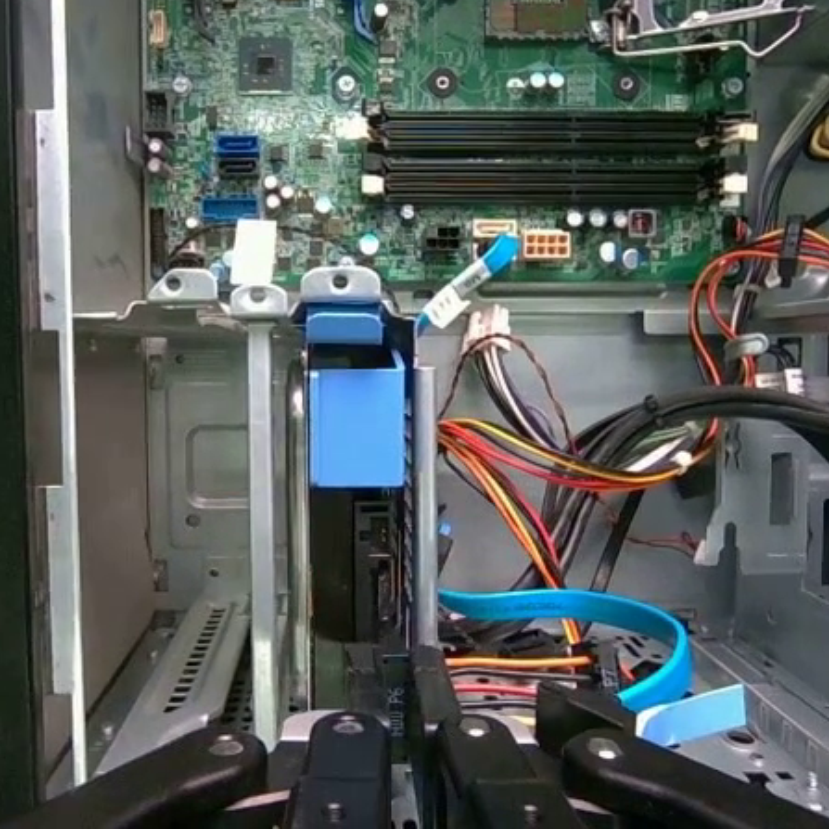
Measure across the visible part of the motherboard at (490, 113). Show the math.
Real span ~ 24.2 cm
Endpoints: (145, 113), (742, 113)
Span in the image = 742 - 145 = 597 px
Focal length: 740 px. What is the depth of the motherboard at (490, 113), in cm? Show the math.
Depth = focal length * real span / span in the image = 740 * 24.2 / 597 = 30.0 cm
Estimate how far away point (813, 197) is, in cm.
31.7
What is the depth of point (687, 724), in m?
0.134
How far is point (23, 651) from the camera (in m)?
0.149
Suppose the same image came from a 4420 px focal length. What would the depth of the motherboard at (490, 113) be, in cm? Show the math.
Depth = focal length * real span / span in the image = 4420 * 24.2 / 597 = 179.2 cm
